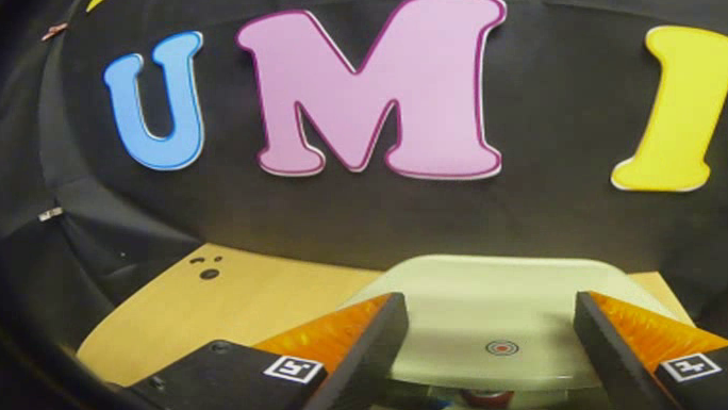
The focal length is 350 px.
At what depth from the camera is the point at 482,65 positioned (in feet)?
1.141

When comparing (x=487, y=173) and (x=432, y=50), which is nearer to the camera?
(x=432, y=50)

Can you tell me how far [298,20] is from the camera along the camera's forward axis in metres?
0.383

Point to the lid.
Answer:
(489, 305)

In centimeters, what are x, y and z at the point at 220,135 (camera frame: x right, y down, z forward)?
(-26.8, -12.6, 55.5)

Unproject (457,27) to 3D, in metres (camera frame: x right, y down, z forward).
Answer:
(0.092, -0.232, 0.327)

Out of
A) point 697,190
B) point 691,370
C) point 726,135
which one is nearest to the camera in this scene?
point 691,370

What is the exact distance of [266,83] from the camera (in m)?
0.453

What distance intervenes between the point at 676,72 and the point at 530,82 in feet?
0.666

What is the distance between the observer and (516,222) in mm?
481

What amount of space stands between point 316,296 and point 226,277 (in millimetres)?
302

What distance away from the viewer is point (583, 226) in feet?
1.463

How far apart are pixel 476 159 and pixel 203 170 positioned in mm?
530

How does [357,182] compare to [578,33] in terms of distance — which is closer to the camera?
[578,33]

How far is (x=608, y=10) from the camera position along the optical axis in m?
0.247

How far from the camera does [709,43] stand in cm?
19.9

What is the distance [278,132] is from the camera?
504mm

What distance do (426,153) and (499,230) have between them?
19.0cm
